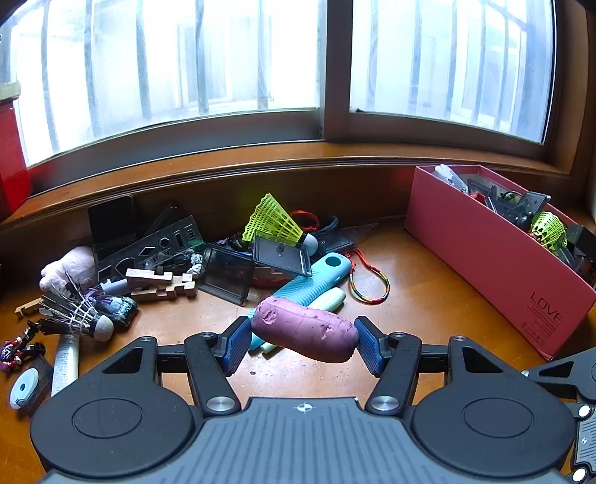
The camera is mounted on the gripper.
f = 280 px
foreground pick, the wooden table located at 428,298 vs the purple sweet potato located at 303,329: the purple sweet potato
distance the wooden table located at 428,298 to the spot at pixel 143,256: 32.2 cm
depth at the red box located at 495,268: 25.3 cm
